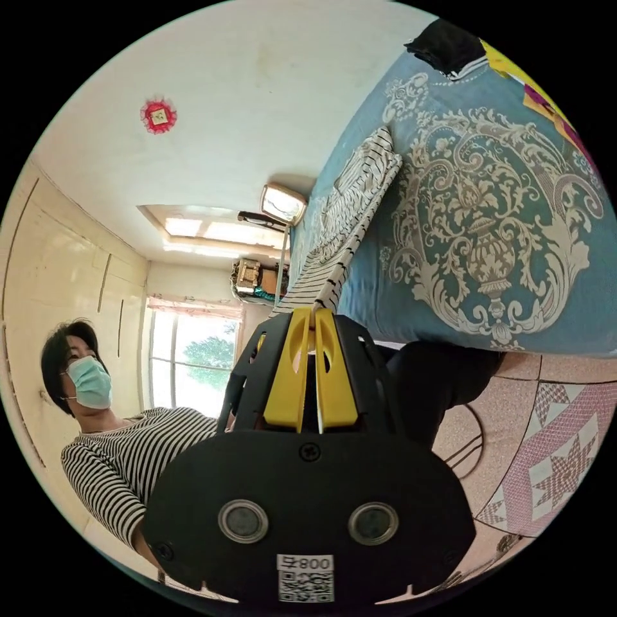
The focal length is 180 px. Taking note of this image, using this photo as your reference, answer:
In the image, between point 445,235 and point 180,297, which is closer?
point 445,235

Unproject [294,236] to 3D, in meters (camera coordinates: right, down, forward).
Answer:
(-0.162, -0.757, 1.705)

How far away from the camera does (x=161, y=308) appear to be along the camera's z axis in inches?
128.47

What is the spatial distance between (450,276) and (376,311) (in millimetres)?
208

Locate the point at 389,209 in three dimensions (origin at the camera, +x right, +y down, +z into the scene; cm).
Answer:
(21.0, -27.1, 40.3)

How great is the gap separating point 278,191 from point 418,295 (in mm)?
1443

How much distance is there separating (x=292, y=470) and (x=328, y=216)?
1013 millimetres

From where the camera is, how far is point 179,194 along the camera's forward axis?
1.288m

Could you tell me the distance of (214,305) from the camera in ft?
11.848

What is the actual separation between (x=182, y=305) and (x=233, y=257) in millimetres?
1706

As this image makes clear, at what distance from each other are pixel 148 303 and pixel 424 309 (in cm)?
491.9

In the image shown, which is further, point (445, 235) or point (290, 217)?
point (290, 217)

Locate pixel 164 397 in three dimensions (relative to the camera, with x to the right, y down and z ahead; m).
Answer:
(-3.761, 2.191, 3.432)

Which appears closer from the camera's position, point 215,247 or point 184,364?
point 215,247

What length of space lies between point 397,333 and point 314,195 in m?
1.241

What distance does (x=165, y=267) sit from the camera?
10.929 ft

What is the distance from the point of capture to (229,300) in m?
3.733

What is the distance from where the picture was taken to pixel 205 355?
3772mm

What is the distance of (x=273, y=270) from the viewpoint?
3415 mm

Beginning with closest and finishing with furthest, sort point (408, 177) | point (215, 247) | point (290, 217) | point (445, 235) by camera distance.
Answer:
point (445, 235) → point (408, 177) → point (290, 217) → point (215, 247)

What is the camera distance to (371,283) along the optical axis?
1.517 ft

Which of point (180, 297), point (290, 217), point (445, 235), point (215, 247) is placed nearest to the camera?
point (445, 235)

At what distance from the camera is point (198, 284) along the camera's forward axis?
355.4 cm
